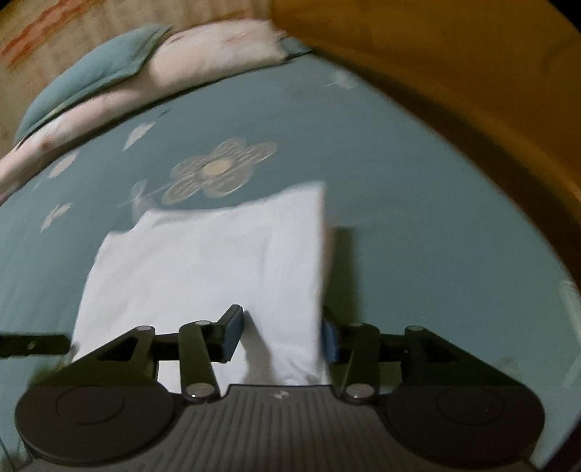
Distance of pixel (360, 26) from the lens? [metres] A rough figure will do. 0.37 metres.
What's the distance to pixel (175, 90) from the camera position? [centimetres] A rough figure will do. 70 centimetres.
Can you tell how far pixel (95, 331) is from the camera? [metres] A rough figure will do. 0.20 metres.
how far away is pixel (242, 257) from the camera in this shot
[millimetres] 188 millimetres.
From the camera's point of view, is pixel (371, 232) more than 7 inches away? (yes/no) Yes.
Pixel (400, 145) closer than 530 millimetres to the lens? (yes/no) Yes.
